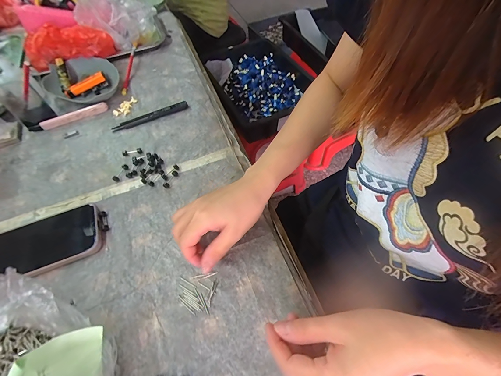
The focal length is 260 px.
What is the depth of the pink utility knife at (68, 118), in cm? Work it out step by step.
Opposite edges: (29, 130), (107, 105)
True span across the view ~ 15.2 cm
Span in pixels = sqrt((107 - 29)**2 + (130 - 105)**2) = 82 px
Distance = focal length * true span / span in pixels = 260 * 15.2 / 82 = 48.2 cm
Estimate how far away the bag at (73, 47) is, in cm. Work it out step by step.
Opposite edges: (25, 53), (109, 34)
True span across the view ~ 18.3 cm
Span in pixels = sqrt((109 - 25)**2 + (53 - 34)**2) = 86 px
Distance = focal length * true span / span in pixels = 260 * 18.3 / 86 = 55.3 cm
